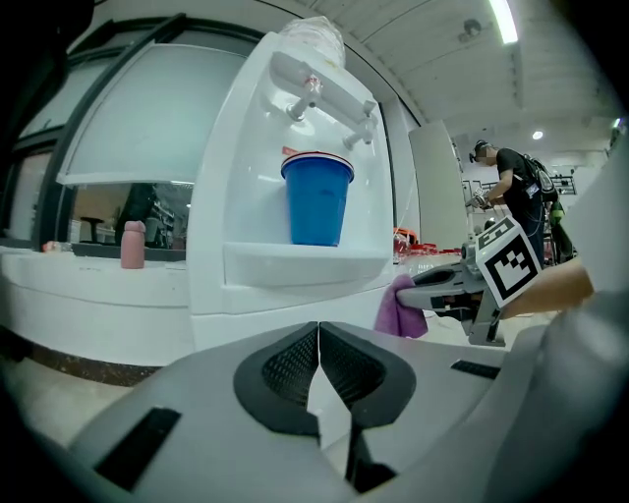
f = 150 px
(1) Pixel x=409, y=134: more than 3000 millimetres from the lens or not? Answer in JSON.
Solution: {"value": false}
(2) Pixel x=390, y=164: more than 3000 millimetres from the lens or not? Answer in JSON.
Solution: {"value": false}
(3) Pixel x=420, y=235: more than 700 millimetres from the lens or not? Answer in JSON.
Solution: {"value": true}
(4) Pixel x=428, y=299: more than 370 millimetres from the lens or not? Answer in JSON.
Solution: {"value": false}
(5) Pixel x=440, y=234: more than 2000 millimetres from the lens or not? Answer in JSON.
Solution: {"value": false}
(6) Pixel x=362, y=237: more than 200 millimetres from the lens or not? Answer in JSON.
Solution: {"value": true}
